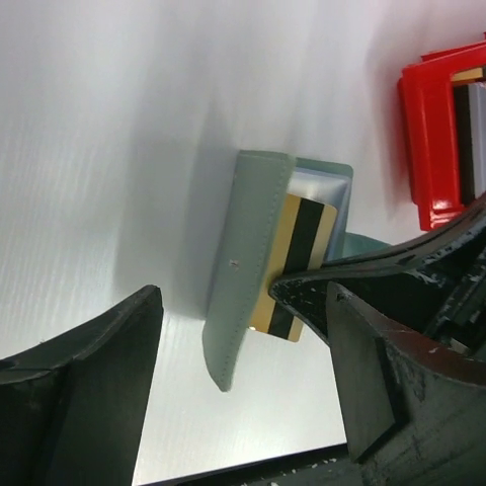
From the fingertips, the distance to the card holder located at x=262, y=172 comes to 8 cm.
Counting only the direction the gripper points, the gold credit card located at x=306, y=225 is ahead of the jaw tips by 6 cm.
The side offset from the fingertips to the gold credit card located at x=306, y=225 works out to 3 cm right.
